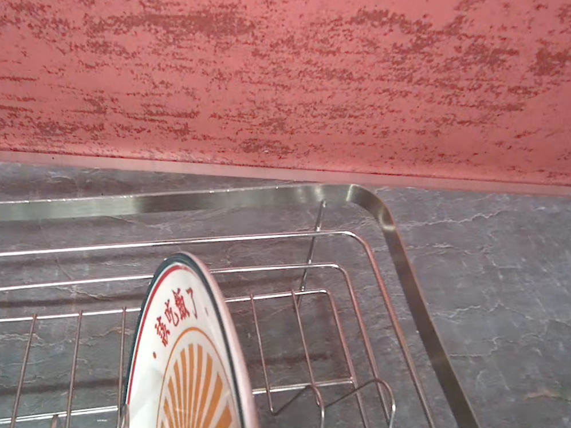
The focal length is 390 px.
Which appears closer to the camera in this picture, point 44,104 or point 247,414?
point 247,414

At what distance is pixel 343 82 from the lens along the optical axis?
1.136 ft

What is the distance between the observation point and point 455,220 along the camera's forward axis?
38.7 centimetres

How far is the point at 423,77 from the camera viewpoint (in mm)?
350

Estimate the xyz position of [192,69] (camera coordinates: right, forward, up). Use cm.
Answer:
(-7.9, 32.2, 11.1)

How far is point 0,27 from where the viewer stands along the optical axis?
281 millimetres

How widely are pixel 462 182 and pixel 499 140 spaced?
49 millimetres

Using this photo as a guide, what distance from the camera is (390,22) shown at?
0.311 m

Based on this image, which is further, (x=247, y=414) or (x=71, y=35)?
(x=71, y=35)

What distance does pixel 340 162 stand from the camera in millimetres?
418

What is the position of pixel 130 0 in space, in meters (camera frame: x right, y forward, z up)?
(-0.113, 0.278, 0.143)

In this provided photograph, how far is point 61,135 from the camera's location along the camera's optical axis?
364 millimetres

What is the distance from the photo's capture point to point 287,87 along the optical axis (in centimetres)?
34.5

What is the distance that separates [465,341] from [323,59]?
0.237 metres

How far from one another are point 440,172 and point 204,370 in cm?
37.0

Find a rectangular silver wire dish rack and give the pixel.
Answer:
(73,203)

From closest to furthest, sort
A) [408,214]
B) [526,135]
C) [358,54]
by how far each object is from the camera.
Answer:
[358,54] < [408,214] < [526,135]

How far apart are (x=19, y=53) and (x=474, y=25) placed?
355 mm
